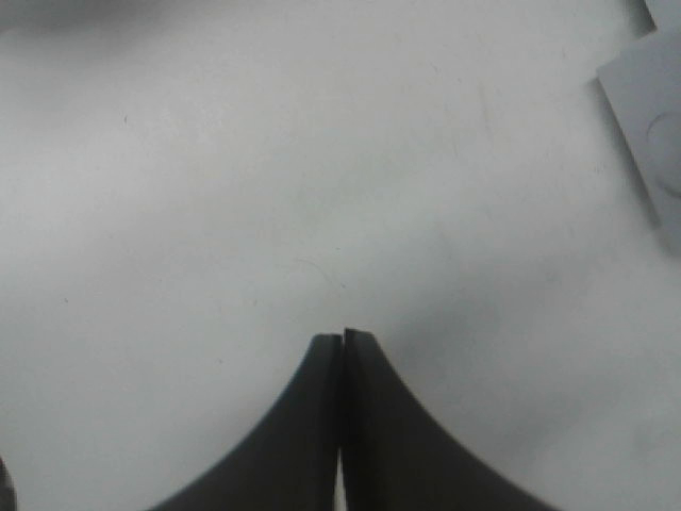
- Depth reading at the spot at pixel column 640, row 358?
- 27.4 cm
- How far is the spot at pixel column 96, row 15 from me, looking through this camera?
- 23.7 cm
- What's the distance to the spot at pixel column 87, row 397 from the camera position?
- 24.5 cm
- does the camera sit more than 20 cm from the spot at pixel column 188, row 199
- Yes
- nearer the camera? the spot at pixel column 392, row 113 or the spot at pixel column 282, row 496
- The spot at pixel column 282, row 496
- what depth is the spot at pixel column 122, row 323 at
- 24.5 cm
